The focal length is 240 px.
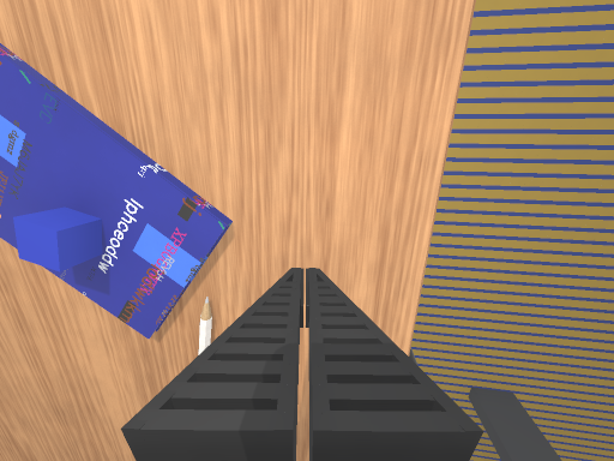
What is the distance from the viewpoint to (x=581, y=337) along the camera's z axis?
3.524 ft

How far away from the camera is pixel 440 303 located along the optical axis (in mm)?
1114

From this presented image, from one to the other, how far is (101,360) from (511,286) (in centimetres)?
137.1

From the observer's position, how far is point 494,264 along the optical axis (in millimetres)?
1026

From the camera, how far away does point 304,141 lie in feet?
0.520

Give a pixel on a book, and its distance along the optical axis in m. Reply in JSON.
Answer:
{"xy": [106, 187], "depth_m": 0.177}

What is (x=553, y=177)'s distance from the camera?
896 mm

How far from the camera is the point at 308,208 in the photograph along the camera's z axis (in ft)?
0.565

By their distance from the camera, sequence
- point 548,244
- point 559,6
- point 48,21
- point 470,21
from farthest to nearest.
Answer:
point 548,244, point 559,6, point 48,21, point 470,21

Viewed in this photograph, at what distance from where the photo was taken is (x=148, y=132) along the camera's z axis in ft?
0.561

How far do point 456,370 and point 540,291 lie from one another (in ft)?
1.789

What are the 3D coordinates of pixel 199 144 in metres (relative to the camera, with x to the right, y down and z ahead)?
(-0.076, -0.061, 0.169)

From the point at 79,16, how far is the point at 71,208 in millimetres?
130

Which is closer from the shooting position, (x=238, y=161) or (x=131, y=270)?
(x=238, y=161)

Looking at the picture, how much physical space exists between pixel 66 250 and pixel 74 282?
65 millimetres

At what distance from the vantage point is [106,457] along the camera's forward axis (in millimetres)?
310

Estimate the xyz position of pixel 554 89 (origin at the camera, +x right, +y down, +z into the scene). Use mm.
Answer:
(848, -482, 816)

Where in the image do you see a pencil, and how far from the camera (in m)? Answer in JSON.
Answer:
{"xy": [205, 327], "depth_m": 0.206}

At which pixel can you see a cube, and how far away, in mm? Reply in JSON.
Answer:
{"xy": [58, 238], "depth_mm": 158}

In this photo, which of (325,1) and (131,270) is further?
(131,270)
